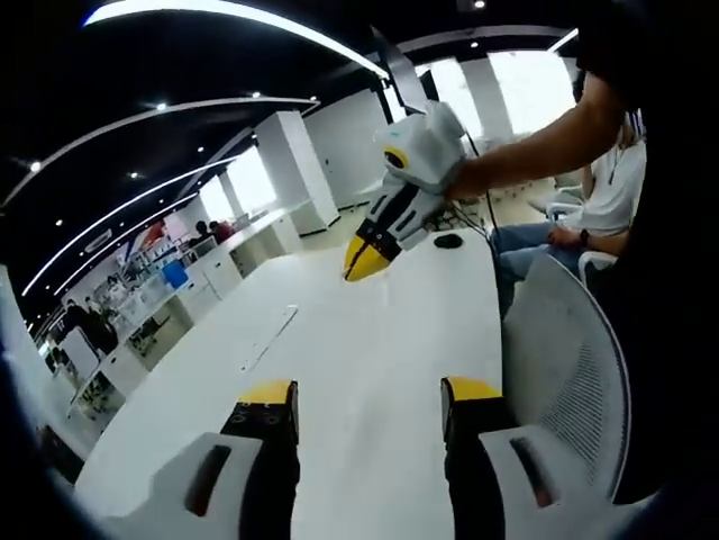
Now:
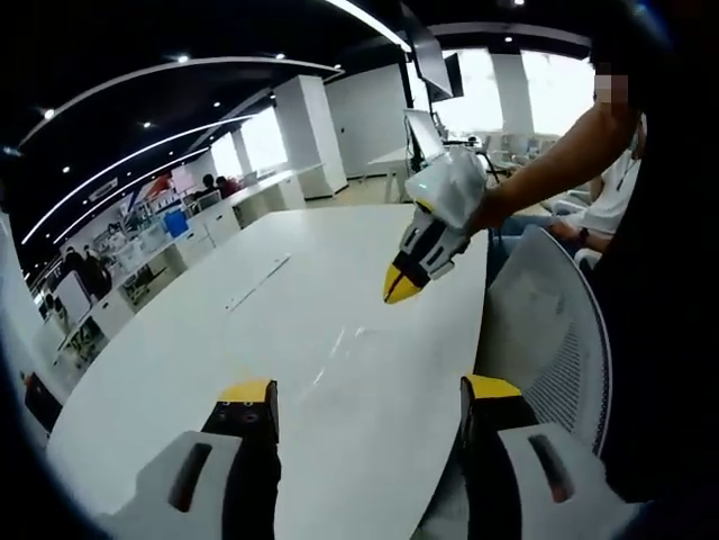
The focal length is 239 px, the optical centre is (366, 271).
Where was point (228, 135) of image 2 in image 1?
[215, 179]
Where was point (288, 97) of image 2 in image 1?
[269, 135]
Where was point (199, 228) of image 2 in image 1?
[199, 277]
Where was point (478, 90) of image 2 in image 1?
[453, 102]
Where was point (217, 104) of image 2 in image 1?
[200, 148]
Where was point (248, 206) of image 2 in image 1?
[245, 250]
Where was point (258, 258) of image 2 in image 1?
[266, 310]
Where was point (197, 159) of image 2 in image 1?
[187, 205]
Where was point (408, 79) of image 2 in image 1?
[388, 107]
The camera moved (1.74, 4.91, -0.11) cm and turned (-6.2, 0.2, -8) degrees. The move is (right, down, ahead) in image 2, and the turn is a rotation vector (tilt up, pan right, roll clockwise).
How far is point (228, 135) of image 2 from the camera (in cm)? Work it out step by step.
Match in image 1: (215, 179)
Lens distortion: too large to triangulate
Depth by eye ≈ 518.7 cm
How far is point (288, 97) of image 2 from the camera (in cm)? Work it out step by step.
Match in image 1: (269, 135)
Lens distortion: too large to triangulate
Depth by eye ≈ 347.5 cm
